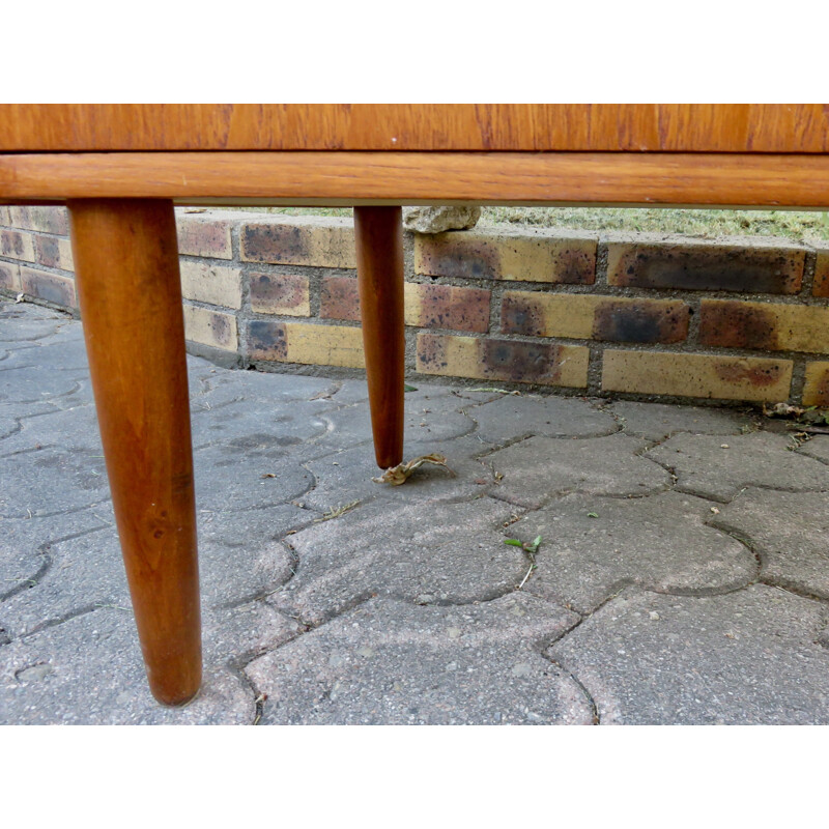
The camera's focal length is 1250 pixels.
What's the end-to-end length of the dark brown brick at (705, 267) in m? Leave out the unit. 0.21
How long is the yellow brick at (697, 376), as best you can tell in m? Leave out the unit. 0.21
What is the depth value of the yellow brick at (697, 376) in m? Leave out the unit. 1.38
